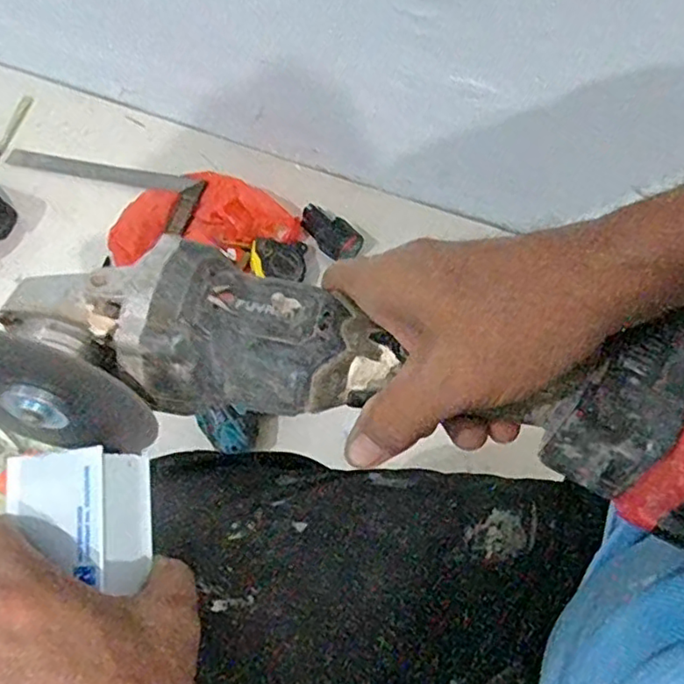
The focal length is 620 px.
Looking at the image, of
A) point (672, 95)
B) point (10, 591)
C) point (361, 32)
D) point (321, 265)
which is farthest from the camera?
point (321, 265)

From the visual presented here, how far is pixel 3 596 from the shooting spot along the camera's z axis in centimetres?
23.5

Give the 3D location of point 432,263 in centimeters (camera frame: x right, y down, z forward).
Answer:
(3.8, -3.3, 25.8)

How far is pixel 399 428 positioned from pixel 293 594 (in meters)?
0.18

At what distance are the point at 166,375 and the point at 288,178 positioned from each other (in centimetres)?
67.2

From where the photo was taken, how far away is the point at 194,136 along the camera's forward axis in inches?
34.94

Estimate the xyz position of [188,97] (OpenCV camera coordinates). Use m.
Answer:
(-0.210, -0.333, 0.846)

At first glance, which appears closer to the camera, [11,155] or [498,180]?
[498,180]

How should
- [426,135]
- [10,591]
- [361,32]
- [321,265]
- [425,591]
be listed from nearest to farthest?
[10,591]
[425,591]
[361,32]
[426,135]
[321,265]

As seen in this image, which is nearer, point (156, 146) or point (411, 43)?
point (411, 43)

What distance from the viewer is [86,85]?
0.91 meters

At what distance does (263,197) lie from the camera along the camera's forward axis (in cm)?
83.8

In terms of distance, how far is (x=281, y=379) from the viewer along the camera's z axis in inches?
10.58

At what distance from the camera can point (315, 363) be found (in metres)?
0.27

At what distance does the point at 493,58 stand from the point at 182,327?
468mm

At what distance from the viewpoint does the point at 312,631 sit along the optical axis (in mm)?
377

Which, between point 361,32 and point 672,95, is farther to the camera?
point 361,32

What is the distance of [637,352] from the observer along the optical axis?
267mm

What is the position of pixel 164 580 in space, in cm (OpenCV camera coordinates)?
(-8.1, 10.9, 28.4)

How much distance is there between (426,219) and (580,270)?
0.67 meters

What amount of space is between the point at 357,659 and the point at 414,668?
34 millimetres

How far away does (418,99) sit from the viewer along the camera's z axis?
2.214 ft

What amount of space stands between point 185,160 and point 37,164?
8.56 inches
